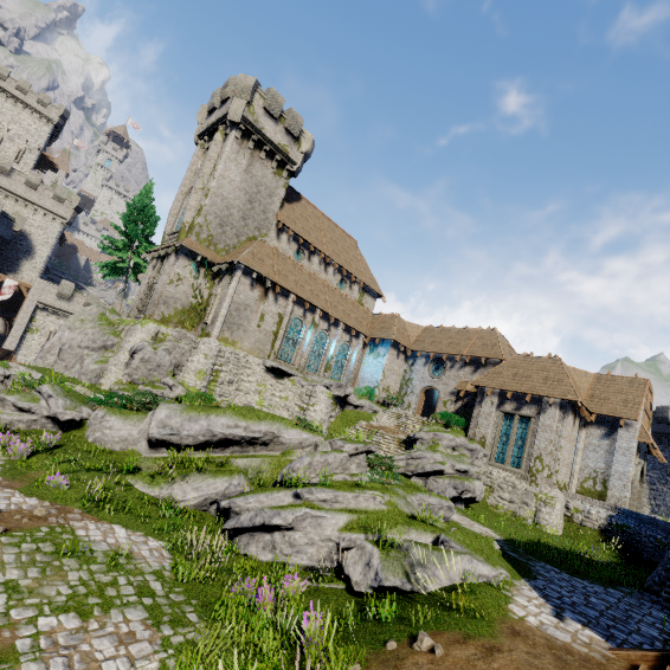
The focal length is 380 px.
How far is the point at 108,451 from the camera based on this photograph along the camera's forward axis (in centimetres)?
1529

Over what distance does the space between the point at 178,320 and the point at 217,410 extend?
1363 cm

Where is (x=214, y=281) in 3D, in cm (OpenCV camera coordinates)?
(-912, -404, 2889)

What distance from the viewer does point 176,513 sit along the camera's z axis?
12.6 meters

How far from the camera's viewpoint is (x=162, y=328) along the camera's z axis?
26.1m

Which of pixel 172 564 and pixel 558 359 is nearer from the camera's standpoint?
pixel 172 564

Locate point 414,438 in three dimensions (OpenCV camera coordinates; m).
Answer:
(5.01, 6.53, 23.58)

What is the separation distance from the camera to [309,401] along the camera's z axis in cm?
2613

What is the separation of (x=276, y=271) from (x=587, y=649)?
87.6 feet

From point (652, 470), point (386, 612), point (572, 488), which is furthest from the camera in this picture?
point (652, 470)

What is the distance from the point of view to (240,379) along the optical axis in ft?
88.1

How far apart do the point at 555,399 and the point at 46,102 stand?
3076 inches

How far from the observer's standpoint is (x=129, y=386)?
2323 centimetres

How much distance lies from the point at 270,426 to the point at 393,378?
2103 centimetres

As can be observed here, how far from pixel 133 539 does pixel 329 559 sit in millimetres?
5336

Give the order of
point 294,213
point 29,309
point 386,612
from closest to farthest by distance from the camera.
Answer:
point 386,612
point 294,213
point 29,309

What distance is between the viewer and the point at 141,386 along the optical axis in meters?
22.3

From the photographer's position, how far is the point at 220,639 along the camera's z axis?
6.59m

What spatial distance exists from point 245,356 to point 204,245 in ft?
29.1

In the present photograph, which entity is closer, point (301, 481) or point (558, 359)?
point (301, 481)

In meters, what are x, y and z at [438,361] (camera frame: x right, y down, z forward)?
(9.36, 2.45, 34.19)

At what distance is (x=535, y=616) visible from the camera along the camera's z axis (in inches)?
301

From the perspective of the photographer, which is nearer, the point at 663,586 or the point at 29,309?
the point at 663,586
